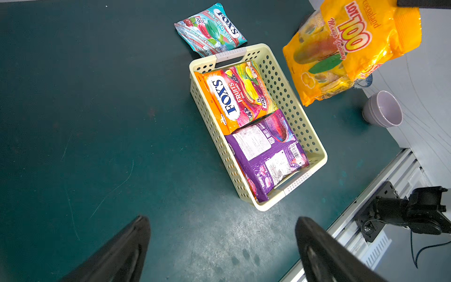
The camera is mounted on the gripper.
### is the gripper right of the yellow-orange candy bag located at (353, 35)
1) No
2) Yes
1

### Work out how far the purple packet is from the camera's viewpoint.
1) 31.4 centimeters
2) 7.4 centimeters
3) 15.3 centimeters
1

### does the gripper need to shift left to line up with the purple packet
1) No
2) Yes
1

### If the hand keeps moving straight where it points, how far until the fingertips are level with the yellow-orange candy bag located at (353, 35)?
1) 9.9 centimeters
2) 21.4 centimeters
3) 46.6 centimeters
4) 4.5 centimeters
2

### Find how much the yellow-orange candy bag located at (353, 35) is above or below the end effector axis, per the wrist camera.
1) down: 10.8 centimeters
2) up: 10.8 centimeters
2

